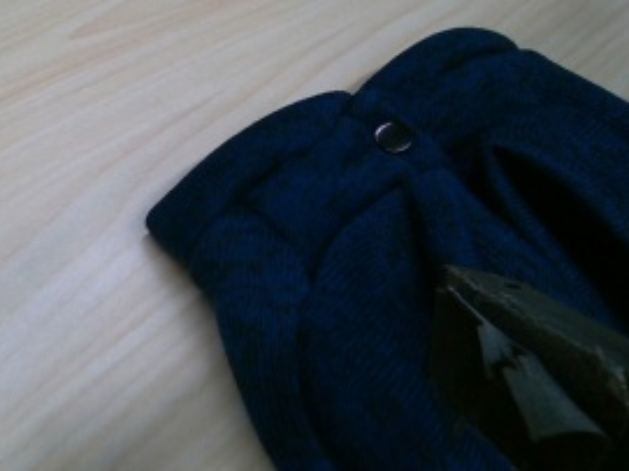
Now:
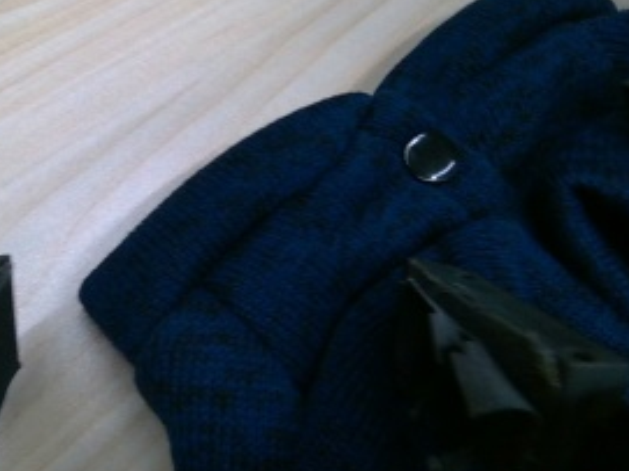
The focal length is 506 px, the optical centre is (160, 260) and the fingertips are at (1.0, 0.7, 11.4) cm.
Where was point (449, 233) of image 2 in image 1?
[406, 182]
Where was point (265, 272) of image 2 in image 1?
[281, 193]
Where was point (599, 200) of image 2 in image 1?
[509, 156]
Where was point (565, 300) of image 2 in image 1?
[484, 224]
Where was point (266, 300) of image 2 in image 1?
[282, 209]
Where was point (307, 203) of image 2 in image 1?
[308, 155]
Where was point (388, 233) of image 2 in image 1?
[365, 178]
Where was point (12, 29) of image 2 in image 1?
[88, 48]
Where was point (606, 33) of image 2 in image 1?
[513, 61]
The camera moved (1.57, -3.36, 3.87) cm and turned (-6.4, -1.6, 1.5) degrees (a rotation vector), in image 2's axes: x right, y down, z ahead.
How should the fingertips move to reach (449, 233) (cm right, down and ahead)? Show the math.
Match in image 1: (406, 182)
Lens distortion: small
Without the rotation = (406, 182) rotated by (6.4, 1.6, -1.5) degrees = (427, 114)
Parallax in y = 114 - 233 = -119 px
Pixels from centre = 114 - 260 = -146 px
Depth = (focal length · move down - pixels from centre · move ahead) / parallax = (506 · (-3.36) - (-146) · 3.87) / (-119) = (-1700.16 - (-565.02)) / (-119) = -1135.14 / (-119) = 9.5 cm
Right of the camera = (x - centre x) · depth / focal length = (449 - 160) · 9.5 / 506 = 5.4 cm
Down from the camera = (y - centre y) · depth / focal length = (233 - 260) · 9.5 / 506 = -0.5 cm
Offset = (right, down, depth) - fingertips = (5.4, -0.5, 9.5) - (1.0, 0.7, 11.4) = (4.4, -1.2, -1.9) cm
Between the fingers? maybe
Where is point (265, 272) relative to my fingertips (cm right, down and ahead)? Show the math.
Match in image 1: (281, 193)
Lens distortion: small
Without the rotation = (281, 193) rotated by (6.4, 1.6, -1.5) degrees = (296, 130)
Parallax in y = 130 - 272 = -142 px
Pixels from centre = 130 - 260 = -130 px
Depth = (focal length · move down - pixels from centre · move ahead) / parallax = (506 · (-3.36) - (-130) · 3.87) / (-142) = (-1700.16 - (-503.1)) / (-142) = -1197.06 / (-142) = 8.4 cm
Right of the camera = (x - centre x) · depth / focal length = (265 - 160) · 8.4 / 506 = 1.7 cm
Down from the camera = (y - centre y) · depth / focal length = (272 - 260) · 8.4 / 506 = 0.2 cm
Offset = (right, down, depth) - fingertips = (1.7, 0.2, 8.4) - (1.0, 0.7, 11.4) = (0.7, -0.5, -3.0) cm
Between the fingers? maybe
